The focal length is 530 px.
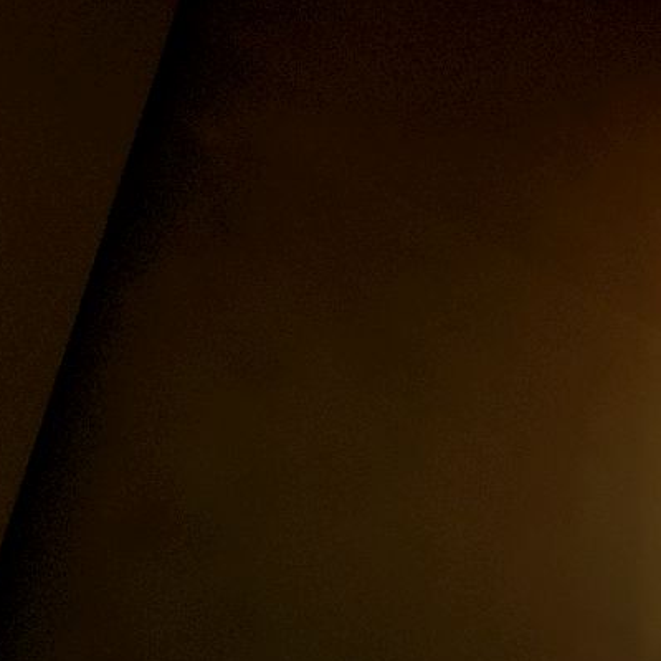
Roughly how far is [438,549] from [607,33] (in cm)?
142

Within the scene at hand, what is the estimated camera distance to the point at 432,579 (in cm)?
81

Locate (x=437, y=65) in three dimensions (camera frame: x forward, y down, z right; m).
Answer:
(1.13, -0.52, 0.22)

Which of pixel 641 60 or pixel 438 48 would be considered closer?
pixel 438 48

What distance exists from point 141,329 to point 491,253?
0.68 metres

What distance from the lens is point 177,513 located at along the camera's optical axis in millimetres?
668

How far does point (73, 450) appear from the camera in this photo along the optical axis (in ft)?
2.09

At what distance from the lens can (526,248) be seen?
1114 mm

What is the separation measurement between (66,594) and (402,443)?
51 cm

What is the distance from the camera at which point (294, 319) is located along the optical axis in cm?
82

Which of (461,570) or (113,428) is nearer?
(113,428)

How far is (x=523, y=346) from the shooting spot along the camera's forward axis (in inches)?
40.8

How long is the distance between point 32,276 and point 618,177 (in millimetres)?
1311

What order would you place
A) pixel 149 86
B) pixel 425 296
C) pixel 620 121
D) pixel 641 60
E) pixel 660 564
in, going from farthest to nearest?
pixel 641 60
pixel 620 121
pixel 660 564
pixel 425 296
pixel 149 86

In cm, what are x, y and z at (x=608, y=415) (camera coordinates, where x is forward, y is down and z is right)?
(110, 19, 60)

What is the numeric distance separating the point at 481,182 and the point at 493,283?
21cm

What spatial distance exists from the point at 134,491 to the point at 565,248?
1.00m

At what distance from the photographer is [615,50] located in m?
1.48

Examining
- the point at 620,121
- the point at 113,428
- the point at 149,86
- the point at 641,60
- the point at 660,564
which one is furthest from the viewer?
the point at 641,60

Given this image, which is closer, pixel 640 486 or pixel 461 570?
pixel 461 570

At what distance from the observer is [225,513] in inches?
27.4

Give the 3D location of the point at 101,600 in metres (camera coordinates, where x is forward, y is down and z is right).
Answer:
(0.60, 0.32, -0.27)

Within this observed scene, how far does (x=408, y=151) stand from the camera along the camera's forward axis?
1.03 meters
